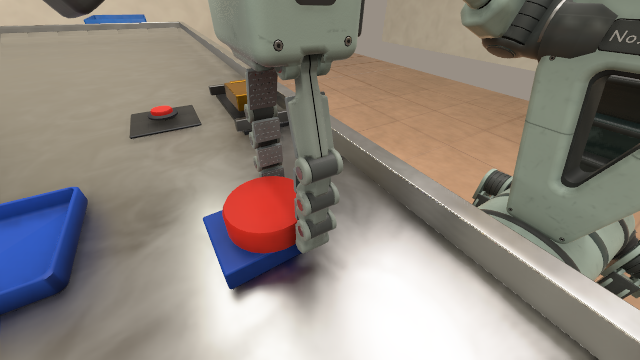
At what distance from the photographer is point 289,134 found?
0.377 m

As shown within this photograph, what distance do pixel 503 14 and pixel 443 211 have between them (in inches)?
16.67

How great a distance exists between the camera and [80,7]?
7.3cm

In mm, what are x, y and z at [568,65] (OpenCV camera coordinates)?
(410, -189, 399)

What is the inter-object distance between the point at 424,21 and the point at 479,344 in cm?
758.4

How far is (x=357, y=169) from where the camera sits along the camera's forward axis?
0.303 m

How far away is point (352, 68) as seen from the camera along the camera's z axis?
448.1cm

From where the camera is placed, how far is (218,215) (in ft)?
0.685

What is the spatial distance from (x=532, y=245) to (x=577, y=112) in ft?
1.333

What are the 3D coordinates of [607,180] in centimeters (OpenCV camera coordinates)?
(47.6, 0.1, 40.0)

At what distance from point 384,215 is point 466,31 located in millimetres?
6814

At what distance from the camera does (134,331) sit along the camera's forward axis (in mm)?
154

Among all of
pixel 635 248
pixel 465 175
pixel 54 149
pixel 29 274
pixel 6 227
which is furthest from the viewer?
pixel 465 175

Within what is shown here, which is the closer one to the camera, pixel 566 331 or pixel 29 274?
pixel 566 331

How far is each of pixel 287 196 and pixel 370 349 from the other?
11.8 cm

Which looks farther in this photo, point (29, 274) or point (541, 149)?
point (541, 149)

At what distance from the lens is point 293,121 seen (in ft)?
0.396

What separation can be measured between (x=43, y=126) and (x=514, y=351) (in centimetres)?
63.9

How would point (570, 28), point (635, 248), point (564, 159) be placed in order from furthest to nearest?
point (635, 248) → point (564, 159) → point (570, 28)

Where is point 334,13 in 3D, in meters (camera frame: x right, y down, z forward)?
(0.006, -0.069, 0.100)

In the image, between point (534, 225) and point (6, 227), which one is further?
point (534, 225)

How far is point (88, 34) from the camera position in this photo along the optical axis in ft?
4.055

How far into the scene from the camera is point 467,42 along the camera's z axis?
5352 millimetres
